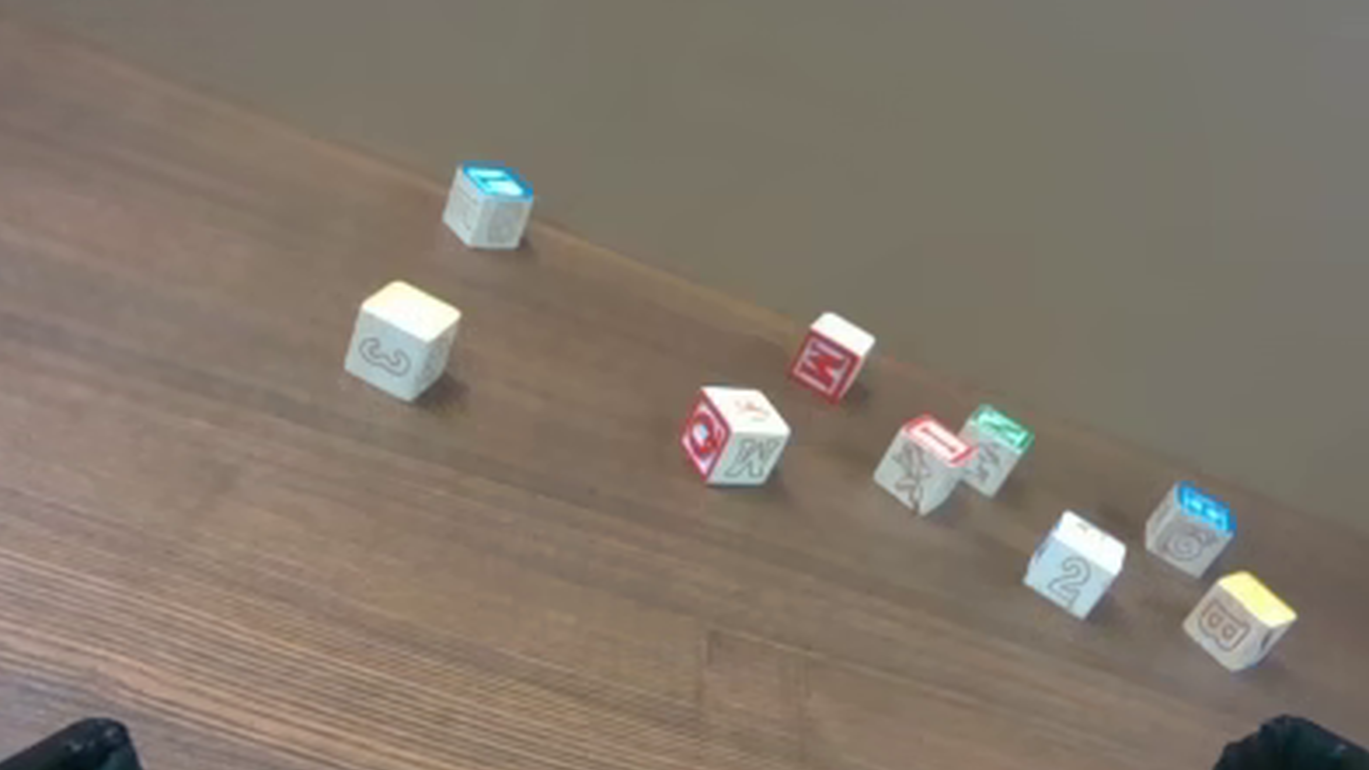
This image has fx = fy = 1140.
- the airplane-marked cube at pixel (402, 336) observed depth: 42.3 cm
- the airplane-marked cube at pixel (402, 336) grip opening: 3.5 cm
